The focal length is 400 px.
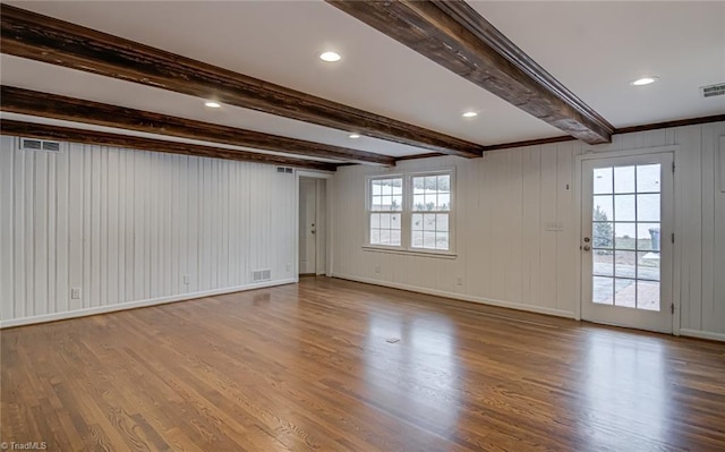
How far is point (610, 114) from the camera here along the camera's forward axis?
4.12 m

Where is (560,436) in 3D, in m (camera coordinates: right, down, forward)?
(1.20, 1.28, 2.42)

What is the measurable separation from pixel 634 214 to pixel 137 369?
18.1ft

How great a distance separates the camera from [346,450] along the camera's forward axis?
90.4 inches

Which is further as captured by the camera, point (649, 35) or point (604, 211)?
point (604, 211)

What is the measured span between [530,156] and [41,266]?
6.53m

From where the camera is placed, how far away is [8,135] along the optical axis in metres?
4.54

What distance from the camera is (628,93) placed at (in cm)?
339

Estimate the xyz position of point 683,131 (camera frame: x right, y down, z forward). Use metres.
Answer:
(3.55, -1.04, 4.38)

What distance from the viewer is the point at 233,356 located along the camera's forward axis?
3805 millimetres

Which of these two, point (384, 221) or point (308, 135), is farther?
point (384, 221)

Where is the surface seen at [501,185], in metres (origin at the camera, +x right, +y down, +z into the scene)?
(2.06, -0.61, 5.89)

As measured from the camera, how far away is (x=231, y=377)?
331 centimetres

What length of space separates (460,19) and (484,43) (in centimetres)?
32

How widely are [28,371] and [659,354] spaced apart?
5.77m

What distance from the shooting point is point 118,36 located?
2.30 m

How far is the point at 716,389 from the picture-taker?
3.08 metres

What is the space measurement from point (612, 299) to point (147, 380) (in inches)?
202

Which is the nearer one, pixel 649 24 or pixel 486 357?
pixel 649 24

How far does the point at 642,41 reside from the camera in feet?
7.85

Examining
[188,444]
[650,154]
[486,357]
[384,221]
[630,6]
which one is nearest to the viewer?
[630,6]

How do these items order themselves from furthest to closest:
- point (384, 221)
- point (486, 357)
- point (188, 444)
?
point (384, 221)
point (486, 357)
point (188, 444)

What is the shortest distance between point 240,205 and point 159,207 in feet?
4.55
